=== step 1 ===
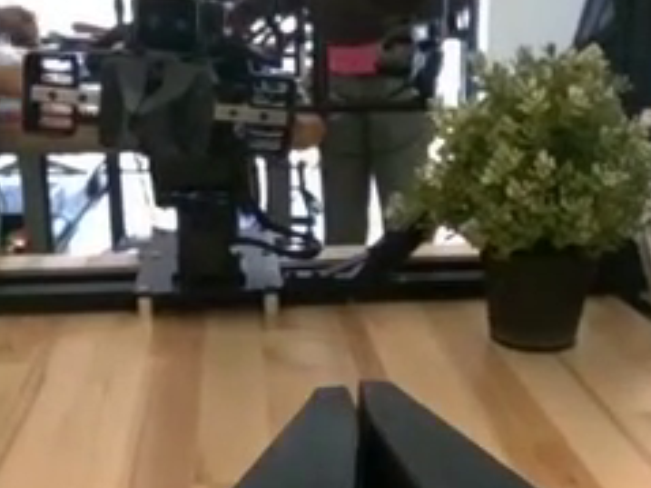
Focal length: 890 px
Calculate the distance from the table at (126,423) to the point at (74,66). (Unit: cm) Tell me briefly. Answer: approx 24.1 centimetres
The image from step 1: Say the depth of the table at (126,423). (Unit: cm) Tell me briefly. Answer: About 55.3 centimetres.
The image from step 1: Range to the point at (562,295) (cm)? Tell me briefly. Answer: I'd estimate 65.3 centimetres.
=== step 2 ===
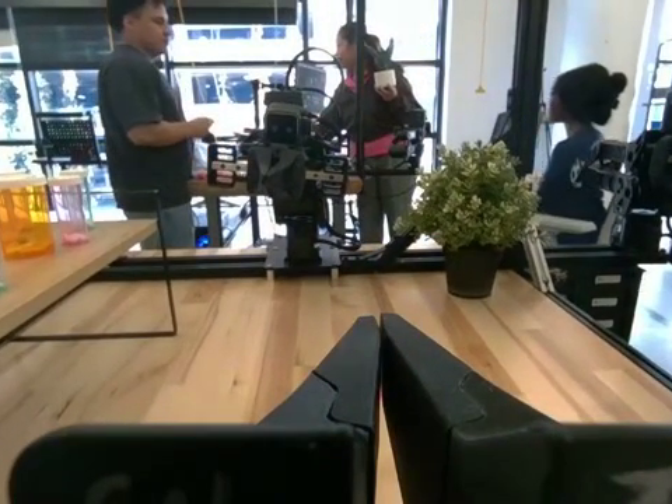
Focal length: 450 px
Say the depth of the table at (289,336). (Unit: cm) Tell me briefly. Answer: I'd estimate 55.6 centimetres.
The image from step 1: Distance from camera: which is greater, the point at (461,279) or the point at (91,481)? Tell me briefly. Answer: It's the point at (461,279).
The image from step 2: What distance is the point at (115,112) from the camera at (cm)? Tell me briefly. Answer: I'd estimate 157.1 centimetres.
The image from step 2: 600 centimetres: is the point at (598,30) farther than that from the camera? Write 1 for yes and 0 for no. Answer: 0
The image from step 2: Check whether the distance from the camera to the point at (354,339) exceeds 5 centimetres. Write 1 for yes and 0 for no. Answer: 1
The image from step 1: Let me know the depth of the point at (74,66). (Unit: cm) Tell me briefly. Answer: I'd estimate 59.1 centimetres.
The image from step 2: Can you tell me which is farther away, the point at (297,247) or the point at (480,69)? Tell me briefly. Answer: The point at (480,69) lies farther out.
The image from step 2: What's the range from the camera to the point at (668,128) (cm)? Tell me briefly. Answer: Maybe 76.3 centimetres.
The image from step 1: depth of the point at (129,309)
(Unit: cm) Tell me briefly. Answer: 76.2 centimetres from the camera.
